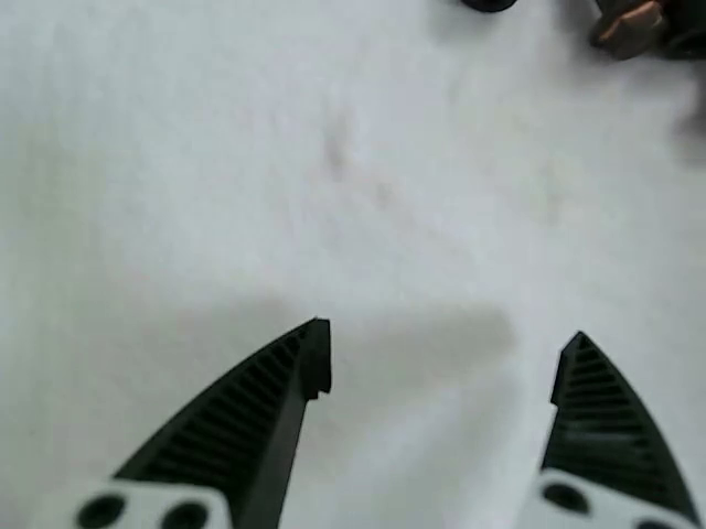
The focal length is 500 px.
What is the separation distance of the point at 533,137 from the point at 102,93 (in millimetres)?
128

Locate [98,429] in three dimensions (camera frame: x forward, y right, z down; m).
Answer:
(0.139, -0.071, 0.046)

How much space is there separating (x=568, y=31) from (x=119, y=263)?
145mm

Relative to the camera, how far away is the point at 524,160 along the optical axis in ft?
0.461

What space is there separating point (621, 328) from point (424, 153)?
72 millimetres

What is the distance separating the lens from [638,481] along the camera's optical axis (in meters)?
0.077

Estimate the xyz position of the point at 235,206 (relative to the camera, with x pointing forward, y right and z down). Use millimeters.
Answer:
(144, -34, -16)

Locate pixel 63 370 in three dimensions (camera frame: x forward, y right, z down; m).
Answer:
(0.141, -0.082, 0.030)

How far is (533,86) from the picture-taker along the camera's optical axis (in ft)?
0.467

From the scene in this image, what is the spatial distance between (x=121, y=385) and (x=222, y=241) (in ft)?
0.160

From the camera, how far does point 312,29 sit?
0.487 feet

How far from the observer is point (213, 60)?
0.149m

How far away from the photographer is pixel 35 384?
5.58 inches

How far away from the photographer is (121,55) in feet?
0.496

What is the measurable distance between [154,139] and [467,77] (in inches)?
3.66

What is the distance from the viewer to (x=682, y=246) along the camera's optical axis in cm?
13.5

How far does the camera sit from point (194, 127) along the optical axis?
14.7 cm

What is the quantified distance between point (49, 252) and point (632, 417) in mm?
153
